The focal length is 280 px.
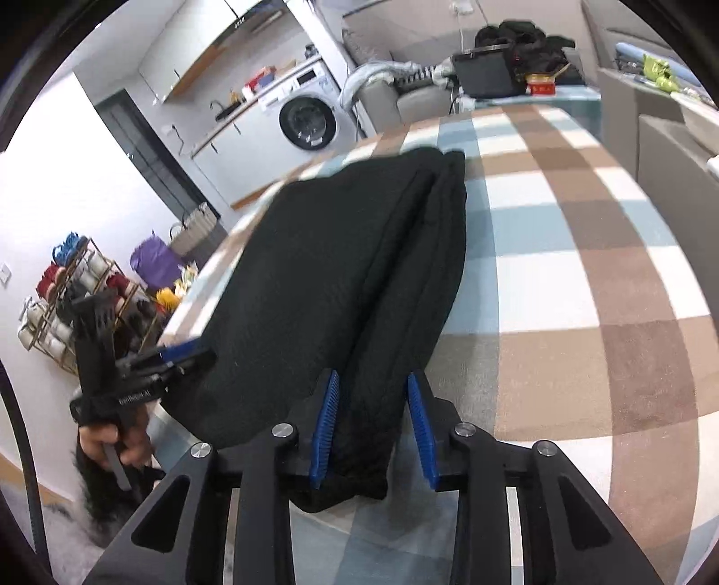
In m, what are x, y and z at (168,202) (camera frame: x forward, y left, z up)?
(1.874, 1.861, 0.982)

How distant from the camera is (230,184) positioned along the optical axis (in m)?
2.277

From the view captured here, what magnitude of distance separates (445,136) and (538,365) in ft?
1.245

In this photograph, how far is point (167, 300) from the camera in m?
0.764

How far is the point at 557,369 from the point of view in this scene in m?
0.110

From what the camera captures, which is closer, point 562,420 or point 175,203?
point 562,420

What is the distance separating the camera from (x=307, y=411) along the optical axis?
0.292 ft

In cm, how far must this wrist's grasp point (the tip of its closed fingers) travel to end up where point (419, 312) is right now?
4.8

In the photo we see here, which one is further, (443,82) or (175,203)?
(175,203)

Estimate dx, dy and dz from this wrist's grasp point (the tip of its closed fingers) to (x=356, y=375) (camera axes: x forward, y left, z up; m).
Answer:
(0.015, 0.010, 0.001)

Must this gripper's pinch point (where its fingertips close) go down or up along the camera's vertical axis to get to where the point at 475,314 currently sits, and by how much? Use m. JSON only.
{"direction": "up", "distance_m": 0.034}

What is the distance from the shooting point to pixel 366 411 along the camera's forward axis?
12.8 centimetres

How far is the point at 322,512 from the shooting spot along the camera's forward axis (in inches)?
4.58

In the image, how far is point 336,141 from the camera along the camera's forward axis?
1.732 m

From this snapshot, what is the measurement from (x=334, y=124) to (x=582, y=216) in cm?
189.8

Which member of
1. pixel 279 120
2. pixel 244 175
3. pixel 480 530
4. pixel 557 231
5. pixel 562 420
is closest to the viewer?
pixel 480 530

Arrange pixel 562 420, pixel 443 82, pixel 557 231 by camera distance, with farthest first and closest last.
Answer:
pixel 443 82, pixel 557 231, pixel 562 420

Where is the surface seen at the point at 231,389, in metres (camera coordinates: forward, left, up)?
(0.190, 0.110, -0.062)

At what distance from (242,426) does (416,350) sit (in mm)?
129

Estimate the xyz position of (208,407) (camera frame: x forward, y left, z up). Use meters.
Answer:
(0.191, 0.137, -0.081)

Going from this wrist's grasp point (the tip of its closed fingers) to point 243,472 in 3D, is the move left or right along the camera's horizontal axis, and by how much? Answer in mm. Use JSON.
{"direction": "left", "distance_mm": 34}

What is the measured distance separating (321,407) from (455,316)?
3.88 inches

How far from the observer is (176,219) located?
1531 mm

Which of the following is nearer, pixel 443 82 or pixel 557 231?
pixel 557 231

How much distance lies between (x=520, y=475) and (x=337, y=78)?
81.88 inches

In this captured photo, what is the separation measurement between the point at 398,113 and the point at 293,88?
80.6 cm

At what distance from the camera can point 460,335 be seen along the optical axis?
0.147m
